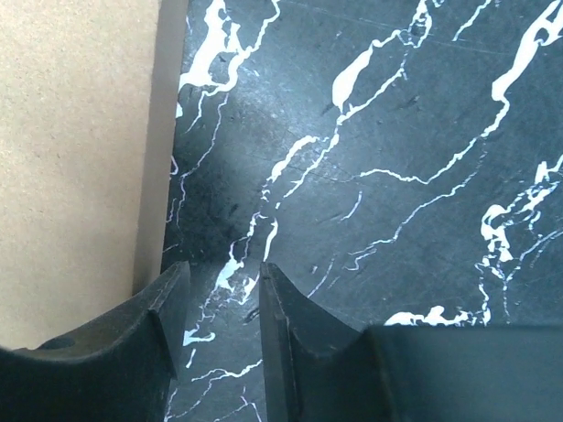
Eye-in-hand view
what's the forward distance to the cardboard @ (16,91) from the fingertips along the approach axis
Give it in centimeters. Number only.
5.9
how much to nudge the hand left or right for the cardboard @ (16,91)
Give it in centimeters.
left: 8.1
